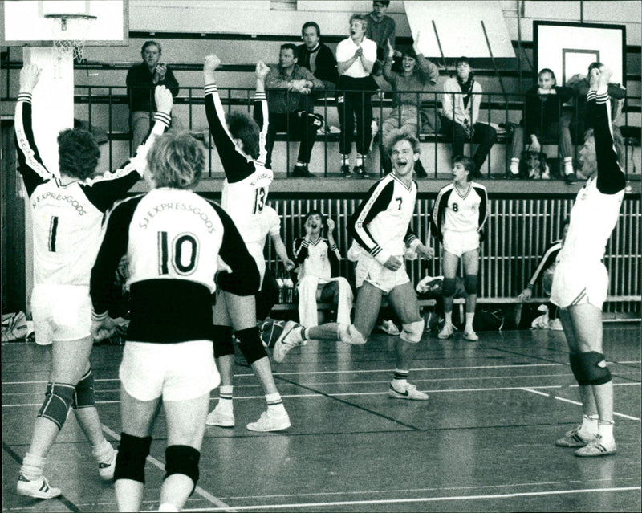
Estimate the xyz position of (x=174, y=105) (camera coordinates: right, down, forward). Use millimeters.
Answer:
(-2281, -2350, 16750)

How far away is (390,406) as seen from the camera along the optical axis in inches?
351

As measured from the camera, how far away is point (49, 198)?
6.02 metres

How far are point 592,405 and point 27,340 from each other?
27.9 ft

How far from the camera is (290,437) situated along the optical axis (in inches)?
300

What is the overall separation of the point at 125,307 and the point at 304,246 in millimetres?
9790

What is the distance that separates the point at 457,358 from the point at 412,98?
5924 mm

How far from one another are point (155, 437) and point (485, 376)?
4.14 metres

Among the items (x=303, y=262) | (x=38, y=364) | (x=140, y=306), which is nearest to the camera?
(x=140, y=306)

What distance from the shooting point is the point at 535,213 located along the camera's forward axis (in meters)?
16.4

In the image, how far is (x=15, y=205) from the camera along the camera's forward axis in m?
14.9

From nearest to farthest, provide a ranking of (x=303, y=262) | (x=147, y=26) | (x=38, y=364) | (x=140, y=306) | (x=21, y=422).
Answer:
(x=140, y=306)
(x=21, y=422)
(x=38, y=364)
(x=303, y=262)
(x=147, y=26)

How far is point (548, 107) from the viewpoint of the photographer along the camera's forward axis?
1703 cm

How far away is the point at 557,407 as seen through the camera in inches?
351

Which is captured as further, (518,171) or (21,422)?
(518,171)

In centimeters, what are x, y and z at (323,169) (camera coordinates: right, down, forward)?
(4, -137, 1698)

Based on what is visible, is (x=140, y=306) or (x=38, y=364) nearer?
(x=140, y=306)

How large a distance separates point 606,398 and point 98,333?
345 cm

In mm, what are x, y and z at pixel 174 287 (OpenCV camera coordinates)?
(-606, 126, 4449)

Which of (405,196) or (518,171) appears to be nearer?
(405,196)

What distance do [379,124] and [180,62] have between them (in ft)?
11.6

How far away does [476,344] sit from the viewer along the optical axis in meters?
13.5

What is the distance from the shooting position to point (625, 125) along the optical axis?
57.3 feet
